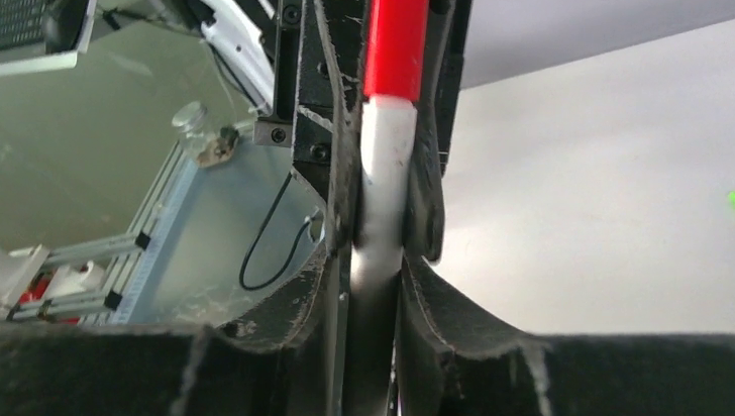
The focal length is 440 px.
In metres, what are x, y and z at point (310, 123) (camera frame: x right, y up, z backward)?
(-0.020, 0.030, -0.156)

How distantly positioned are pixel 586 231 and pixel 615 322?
11.1 centimetres

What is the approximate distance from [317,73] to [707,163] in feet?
1.729

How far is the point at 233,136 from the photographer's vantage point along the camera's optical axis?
35.59 inches

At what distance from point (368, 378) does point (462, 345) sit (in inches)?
2.54

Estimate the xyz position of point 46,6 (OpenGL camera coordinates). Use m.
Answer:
(-0.482, 0.303, -0.642)

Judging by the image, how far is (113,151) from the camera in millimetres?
1481

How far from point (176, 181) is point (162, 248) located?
0.608ft

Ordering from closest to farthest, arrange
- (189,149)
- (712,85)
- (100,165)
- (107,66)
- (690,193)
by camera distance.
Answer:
1. (690,193)
2. (712,85)
3. (189,149)
4. (107,66)
5. (100,165)

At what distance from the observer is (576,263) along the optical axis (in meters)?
0.478

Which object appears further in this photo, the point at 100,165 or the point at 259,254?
the point at 100,165

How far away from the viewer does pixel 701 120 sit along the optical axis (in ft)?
1.721

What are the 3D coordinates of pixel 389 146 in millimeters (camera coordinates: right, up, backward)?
(6, 16, -111)

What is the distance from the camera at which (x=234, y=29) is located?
1.456ft

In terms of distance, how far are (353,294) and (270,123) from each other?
8.4cm

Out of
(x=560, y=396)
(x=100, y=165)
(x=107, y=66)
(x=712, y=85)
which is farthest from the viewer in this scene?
(x=100, y=165)

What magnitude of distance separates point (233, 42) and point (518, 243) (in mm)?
395

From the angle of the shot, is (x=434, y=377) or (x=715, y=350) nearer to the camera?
(x=715, y=350)

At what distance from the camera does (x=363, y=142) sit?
0.368 feet

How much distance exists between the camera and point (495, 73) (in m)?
0.790

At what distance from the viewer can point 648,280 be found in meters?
0.437

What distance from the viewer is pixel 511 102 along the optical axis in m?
0.677

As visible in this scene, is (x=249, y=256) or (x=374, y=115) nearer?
(x=374, y=115)
